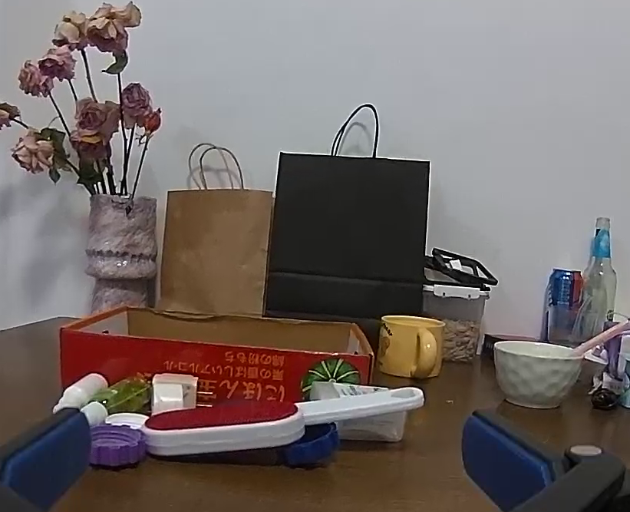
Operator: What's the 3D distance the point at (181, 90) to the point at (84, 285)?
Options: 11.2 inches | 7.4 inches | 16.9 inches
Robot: 16.9 inches
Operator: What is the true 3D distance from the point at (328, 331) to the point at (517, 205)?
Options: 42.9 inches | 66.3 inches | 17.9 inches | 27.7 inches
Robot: 17.9 inches
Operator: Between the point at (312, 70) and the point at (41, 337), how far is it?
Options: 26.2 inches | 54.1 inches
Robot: 26.2 inches
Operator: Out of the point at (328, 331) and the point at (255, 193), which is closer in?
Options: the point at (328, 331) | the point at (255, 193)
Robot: the point at (328, 331)
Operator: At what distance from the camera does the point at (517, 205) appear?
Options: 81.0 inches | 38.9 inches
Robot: 38.9 inches
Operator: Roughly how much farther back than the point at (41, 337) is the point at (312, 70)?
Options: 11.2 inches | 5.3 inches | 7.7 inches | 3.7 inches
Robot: 7.7 inches
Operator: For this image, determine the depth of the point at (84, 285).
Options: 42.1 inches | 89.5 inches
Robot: 42.1 inches
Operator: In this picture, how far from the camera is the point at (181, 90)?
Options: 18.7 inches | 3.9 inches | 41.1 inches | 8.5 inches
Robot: 41.1 inches
